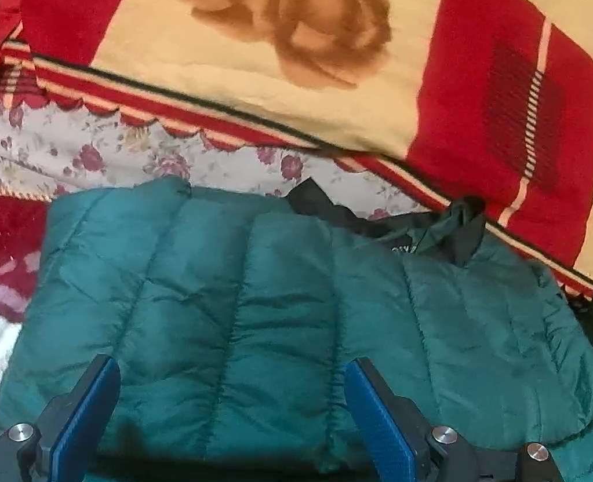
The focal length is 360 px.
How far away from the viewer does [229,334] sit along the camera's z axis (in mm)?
152

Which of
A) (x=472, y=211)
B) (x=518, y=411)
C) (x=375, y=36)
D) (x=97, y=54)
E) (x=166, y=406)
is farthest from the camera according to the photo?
(x=472, y=211)

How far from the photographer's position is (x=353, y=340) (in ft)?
0.540

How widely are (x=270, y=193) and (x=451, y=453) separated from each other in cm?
25.5

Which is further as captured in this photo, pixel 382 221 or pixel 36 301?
pixel 382 221

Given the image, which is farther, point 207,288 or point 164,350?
point 207,288

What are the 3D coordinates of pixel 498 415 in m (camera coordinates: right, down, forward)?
(0.108, 0.084, 0.146)

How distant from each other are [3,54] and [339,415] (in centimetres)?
41.0

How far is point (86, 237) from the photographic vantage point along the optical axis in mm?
170

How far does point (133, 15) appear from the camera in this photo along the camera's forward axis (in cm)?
24.1

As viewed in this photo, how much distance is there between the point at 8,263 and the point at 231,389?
21.5 cm

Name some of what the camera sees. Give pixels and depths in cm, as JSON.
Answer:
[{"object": "green puffer jacket", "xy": [294, 330], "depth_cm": 16.2}]

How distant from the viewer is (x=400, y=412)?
86 mm

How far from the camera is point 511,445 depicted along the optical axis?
0.136m

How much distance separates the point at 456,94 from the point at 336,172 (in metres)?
0.142

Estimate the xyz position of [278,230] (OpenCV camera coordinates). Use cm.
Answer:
(-1.1, -0.6, 21.3)

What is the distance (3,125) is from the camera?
0.805ft

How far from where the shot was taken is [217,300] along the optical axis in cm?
16.4
